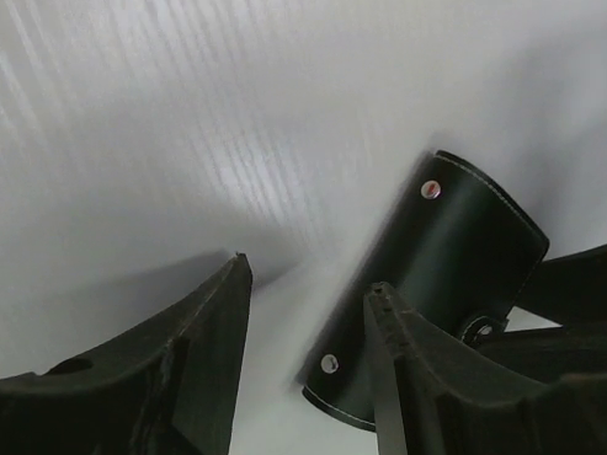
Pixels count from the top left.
Measured from the camera, the point at column 499, row 175 is 20.5 centimetres away.
As the crow flies, the point at column 532, row 191 to the point at column 532, row 352 is 8.6 centimetres.
From the viewpoint of this photo, the point at column 276, row 233 is 15.7 centimetres away.
The picture puts the point at column 244, row 287 at a depth of 14.1 centimetres.
From where the picture was taken, the point at column 553, row 119 is about 21.3 centimetres away.
The point at column 532, row 352 has a depth from the camera of 16.6 centimetres.
The z-distance from the camera to the point at column 532, row 191 is 22.0 centimetres.
